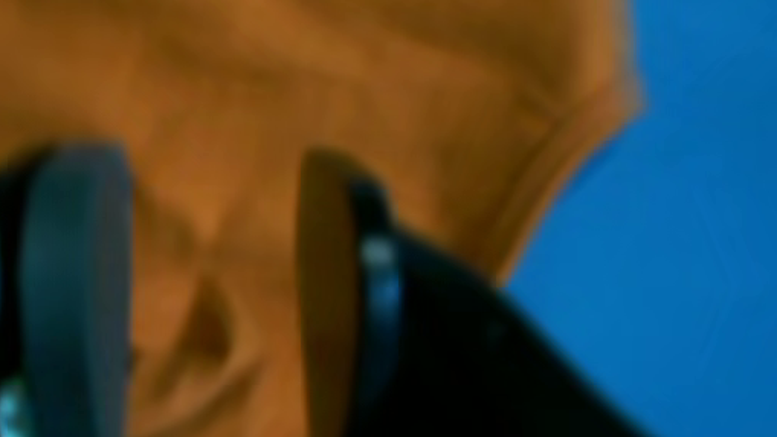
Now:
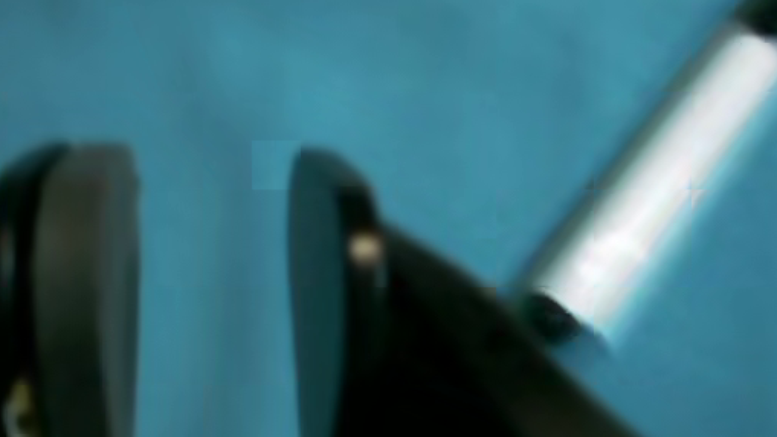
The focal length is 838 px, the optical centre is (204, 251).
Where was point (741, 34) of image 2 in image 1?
out of view
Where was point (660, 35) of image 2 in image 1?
out of view
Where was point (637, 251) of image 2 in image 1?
out of view
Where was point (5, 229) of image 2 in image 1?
on the gripper
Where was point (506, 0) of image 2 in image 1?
out of view
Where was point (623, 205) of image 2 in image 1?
out of view
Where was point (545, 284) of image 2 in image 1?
out of view
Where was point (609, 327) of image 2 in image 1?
out of view
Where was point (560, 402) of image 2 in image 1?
on the gripper
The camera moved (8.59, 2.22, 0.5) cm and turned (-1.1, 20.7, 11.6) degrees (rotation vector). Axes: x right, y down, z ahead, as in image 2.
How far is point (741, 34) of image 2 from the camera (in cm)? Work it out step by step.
Same point in image 1: out of view, so can't triangulate
Estimated depth ~ 23.8 cm
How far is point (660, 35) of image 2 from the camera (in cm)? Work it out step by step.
Same point in image 1: out of view, so can't triangulate
Estimated depth ~ 24.2 cm
